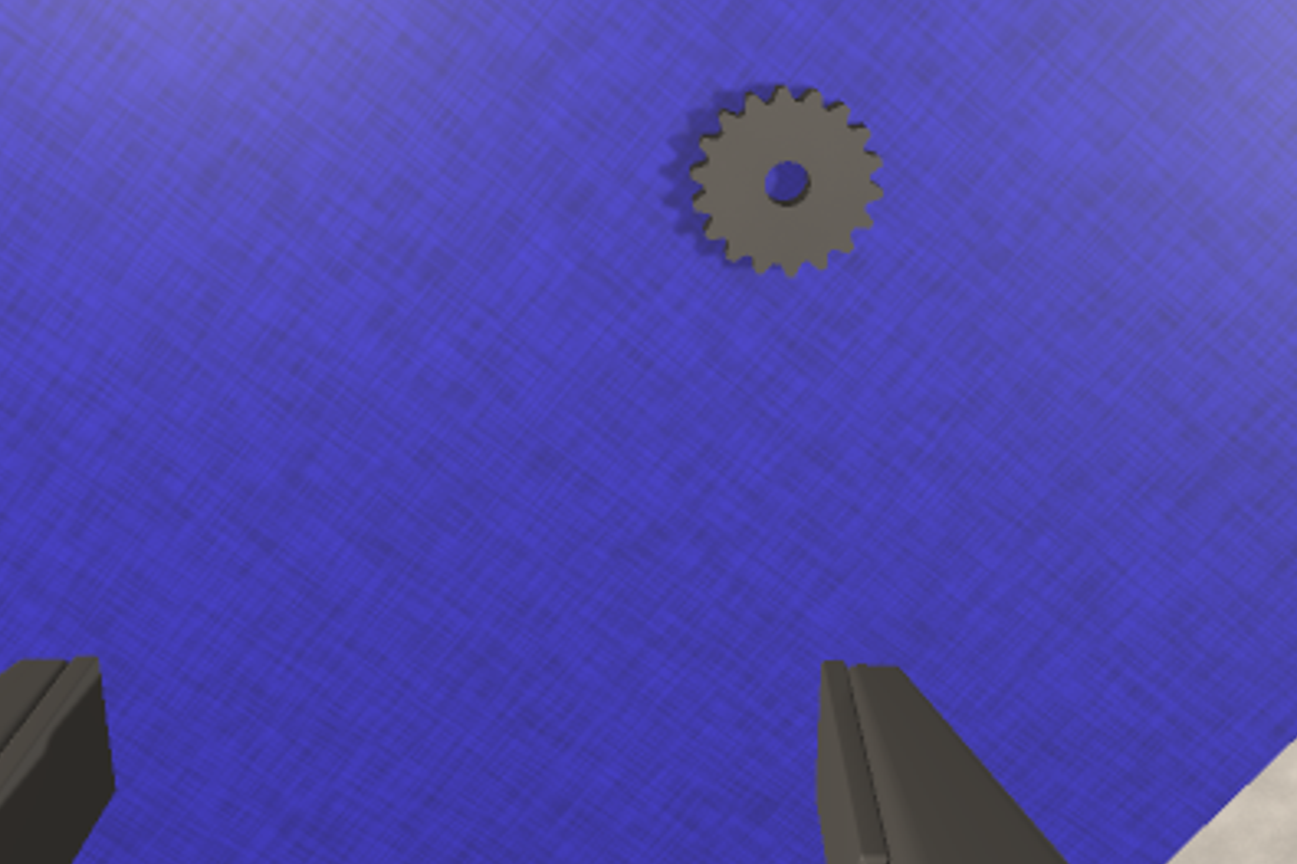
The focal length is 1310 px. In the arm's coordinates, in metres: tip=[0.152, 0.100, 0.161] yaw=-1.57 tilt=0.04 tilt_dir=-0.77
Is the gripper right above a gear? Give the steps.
Gear: pixel (769, 146)
Where the gripper would land: (573, 182)
Gap right in the image ~ 0.055 m
Gap up in the image ~ 0.012 m
Image right, in the arm's axes = (cos(yaw), sin(yaw)) = (cos(-1.57), sin(-1.57)) = (0.001, -1.000)
Image up, in the arm's axes = (-sin(yaw), cos(yaw)) = (1.000, 0.001)
Move = gap right * image right + gap up * image up = 0.055 * (0.001, -1.000) + 0.012 * (1.000, 0.001) = (0.012, -0.055) m
New position = tip + move = (0.152, 0.100) + (0.012, -0.055) = (0.164, 0.045) m
Length of the move = sqrt(0.012**2 + (-0.055)**2) = 0.056 m
Lined up (within 0.02 m)? 0.056 >= 0.02, so no
